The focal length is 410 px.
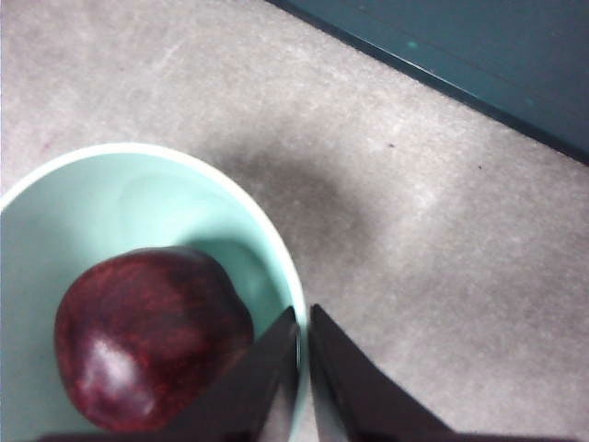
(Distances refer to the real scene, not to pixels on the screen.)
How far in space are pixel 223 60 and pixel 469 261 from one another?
134 mm

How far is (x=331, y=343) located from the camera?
0.316 ft

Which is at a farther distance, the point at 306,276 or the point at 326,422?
the point at 306,276

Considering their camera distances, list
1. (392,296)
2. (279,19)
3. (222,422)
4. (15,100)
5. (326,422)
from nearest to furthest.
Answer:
(222,422), (326,422), (392,296), (279,19), (15,100)

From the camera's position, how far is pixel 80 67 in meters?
0.200

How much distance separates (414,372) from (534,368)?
4.1 cm

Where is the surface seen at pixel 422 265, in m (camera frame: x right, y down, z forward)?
(0.046, 0.018, 0.159)

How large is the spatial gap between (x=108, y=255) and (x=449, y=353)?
137 millimetres

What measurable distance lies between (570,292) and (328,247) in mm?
88

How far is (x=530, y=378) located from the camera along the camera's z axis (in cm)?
14.8

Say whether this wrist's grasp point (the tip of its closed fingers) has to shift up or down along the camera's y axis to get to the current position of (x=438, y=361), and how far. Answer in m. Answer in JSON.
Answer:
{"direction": "down", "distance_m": 0.023}

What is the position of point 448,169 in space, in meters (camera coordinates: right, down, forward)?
(0.057, -0.019, 0.161)

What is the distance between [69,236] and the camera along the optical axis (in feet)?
0.509

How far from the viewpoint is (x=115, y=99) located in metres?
0.194

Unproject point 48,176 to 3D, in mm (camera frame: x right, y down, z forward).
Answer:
(-81, -14, 133)

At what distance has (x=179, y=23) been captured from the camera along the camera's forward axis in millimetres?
192

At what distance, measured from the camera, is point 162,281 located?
0.406 feet

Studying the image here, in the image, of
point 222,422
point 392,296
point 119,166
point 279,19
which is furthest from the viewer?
point 279,19

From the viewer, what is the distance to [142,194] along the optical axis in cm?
15.4

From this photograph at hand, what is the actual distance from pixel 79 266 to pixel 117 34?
112mm

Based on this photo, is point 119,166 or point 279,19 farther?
point 279,19

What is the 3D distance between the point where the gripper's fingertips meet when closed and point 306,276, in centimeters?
4.5

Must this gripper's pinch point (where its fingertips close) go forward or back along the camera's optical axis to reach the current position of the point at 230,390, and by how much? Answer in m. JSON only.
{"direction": "back", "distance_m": 0.045}

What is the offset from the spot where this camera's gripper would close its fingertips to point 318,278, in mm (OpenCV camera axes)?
(6, -6, 43)

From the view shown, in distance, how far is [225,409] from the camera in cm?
7.2

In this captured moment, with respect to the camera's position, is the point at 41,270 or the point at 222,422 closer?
the point at 222,422
